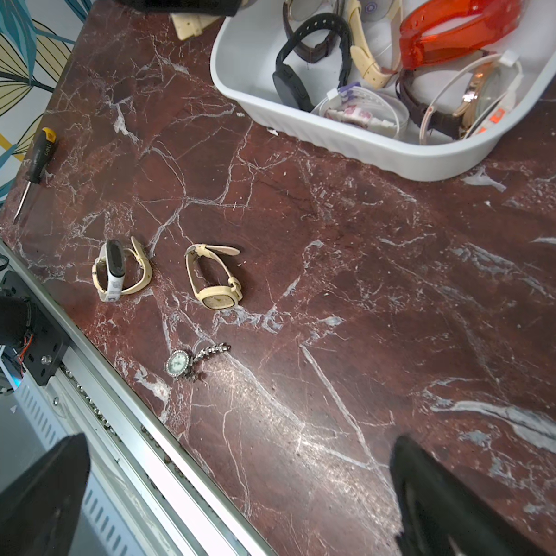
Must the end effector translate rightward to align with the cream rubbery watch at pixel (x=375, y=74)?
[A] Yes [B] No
A
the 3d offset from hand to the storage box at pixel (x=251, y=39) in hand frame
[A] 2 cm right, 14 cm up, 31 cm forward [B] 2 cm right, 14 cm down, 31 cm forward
A
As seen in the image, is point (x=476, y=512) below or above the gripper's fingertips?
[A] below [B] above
A
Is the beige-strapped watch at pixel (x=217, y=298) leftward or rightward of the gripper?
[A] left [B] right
A
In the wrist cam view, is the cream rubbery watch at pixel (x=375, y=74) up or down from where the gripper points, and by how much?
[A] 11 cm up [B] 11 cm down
A
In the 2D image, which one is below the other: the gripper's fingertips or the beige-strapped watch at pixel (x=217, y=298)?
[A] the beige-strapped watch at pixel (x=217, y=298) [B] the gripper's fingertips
B
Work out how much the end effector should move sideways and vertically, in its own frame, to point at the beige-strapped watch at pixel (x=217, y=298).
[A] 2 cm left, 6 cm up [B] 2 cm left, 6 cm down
B
